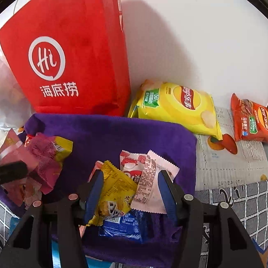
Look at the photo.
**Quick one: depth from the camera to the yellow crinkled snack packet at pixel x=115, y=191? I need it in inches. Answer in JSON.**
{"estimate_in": 5.1}

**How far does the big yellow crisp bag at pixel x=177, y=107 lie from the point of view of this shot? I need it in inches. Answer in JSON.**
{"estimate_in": 8.7}

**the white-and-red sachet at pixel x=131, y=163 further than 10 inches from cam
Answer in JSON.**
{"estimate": false}

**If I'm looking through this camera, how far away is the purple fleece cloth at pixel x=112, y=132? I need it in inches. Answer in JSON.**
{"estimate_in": 8.7}

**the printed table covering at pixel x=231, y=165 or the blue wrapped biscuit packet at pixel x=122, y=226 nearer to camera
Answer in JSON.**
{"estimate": "blue wrapped biscuit packet"}

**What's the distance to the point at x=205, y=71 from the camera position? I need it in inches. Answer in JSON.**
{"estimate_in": 9.2}

